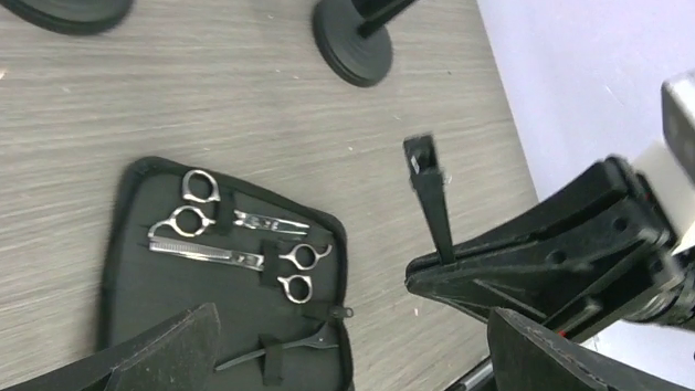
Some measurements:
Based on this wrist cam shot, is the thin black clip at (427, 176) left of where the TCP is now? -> No.
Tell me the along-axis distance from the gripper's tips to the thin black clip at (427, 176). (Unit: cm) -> Looks like 7.3 centimeters.
